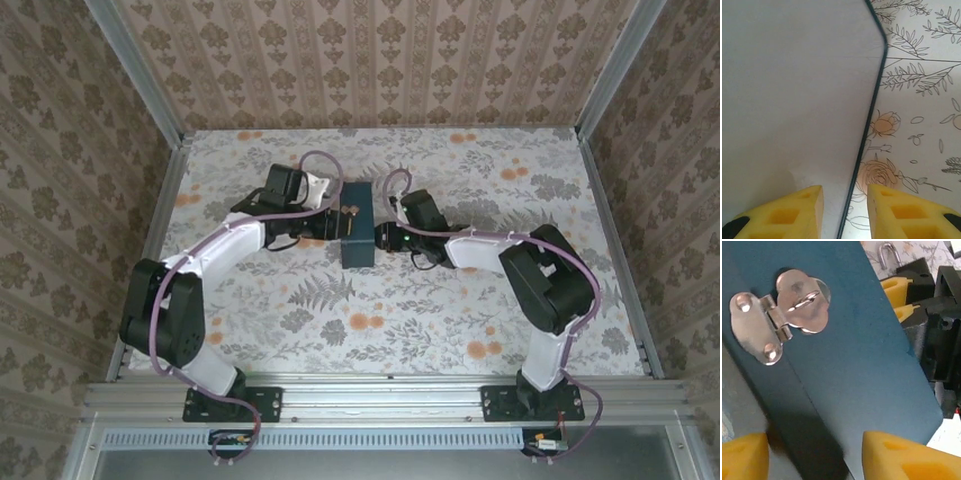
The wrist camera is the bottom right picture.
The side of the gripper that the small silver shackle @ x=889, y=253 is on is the right.
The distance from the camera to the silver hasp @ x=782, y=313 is 9.1 centimetres.
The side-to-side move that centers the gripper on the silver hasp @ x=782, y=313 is 1.1 centimetres to the left.
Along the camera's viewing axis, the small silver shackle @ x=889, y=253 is 32.2 centimetres out.
